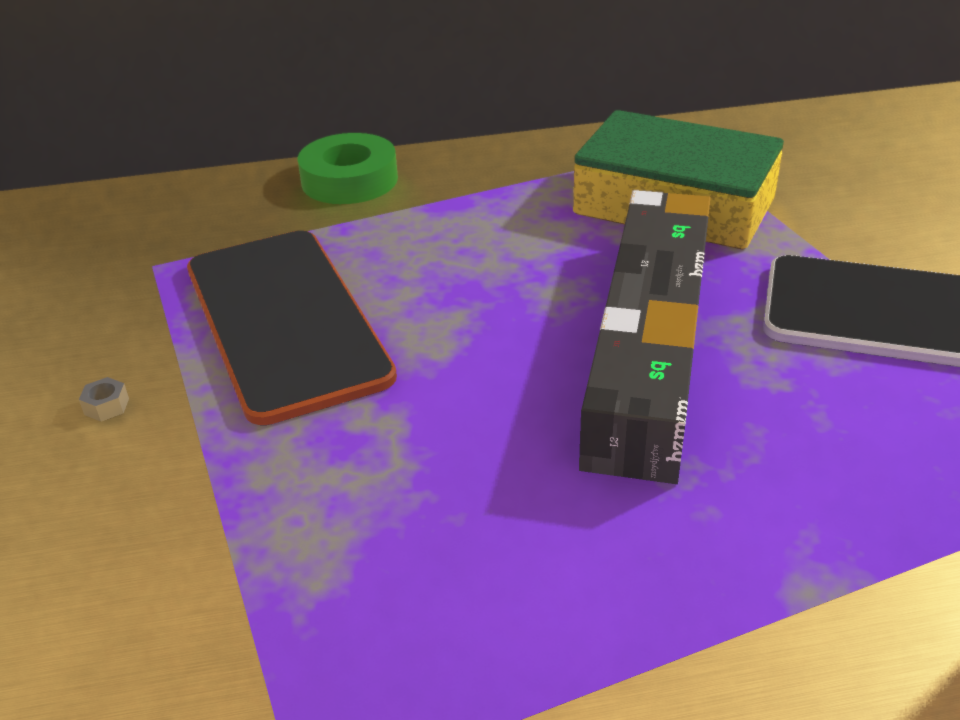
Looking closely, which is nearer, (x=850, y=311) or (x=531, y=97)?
(x=850, y=311)

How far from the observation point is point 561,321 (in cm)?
54.3

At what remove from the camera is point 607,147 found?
0.614 meters

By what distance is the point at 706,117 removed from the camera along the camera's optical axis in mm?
735

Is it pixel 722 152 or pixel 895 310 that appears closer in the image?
pixel 895 310

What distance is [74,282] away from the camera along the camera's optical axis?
0.590 m

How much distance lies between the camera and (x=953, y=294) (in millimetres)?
537

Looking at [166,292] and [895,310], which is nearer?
[895,310]

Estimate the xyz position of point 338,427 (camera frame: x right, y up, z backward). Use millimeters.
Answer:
(-67, -32, -482)

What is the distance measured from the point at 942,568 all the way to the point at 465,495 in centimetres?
19.7

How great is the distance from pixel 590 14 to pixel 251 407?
561mm

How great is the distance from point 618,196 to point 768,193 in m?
0.091

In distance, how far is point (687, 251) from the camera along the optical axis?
20.66 inches

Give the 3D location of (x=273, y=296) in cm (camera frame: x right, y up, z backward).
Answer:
(-11.4, 3.5, -55.7)

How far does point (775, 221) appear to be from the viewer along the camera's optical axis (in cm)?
61.7

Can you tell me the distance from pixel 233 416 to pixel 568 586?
0.620 feet

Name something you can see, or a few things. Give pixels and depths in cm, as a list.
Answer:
- sponge (679, 170): 58.8 cm
- nut (104, 399): 48.9 cm

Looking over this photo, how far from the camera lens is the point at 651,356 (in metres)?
0.457
